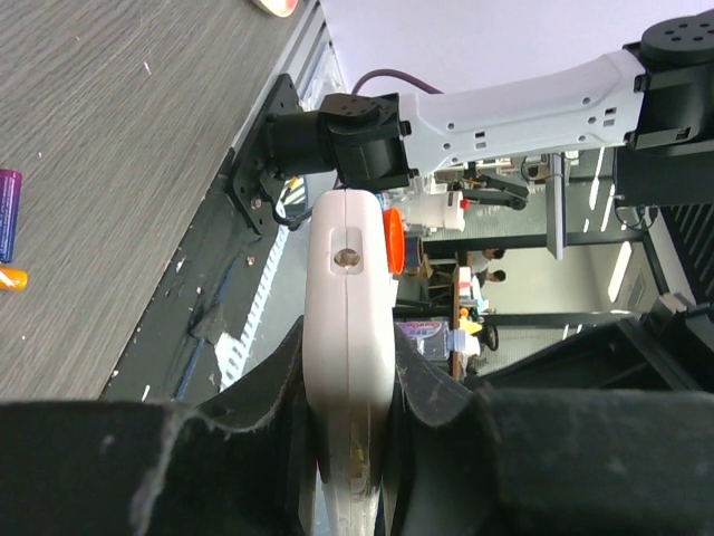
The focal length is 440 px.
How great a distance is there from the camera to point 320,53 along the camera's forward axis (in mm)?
633

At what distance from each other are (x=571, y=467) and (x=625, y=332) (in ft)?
0.59

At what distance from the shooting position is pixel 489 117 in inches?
14.43

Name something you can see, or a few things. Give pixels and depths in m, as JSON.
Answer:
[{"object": "white remote control", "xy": [351, 279], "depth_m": 0.086}]

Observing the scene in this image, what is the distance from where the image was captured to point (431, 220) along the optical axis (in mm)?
984

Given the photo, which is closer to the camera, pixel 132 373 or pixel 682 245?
pixel 132 373

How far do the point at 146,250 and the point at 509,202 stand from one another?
1298 mm

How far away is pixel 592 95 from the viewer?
34.5cm

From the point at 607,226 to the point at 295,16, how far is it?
5325 millimetres

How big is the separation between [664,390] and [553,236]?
0.87 meters

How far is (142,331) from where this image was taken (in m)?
0.28

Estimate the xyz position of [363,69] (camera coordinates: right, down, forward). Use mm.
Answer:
(8, -328, 714)

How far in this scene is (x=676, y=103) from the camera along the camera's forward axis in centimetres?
34.0

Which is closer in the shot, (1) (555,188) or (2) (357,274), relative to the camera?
(2) (357,274)

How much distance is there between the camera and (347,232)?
3.69 inches

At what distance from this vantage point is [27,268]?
213 mm

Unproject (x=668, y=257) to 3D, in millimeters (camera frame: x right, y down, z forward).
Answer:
(2889, -120, 4026)
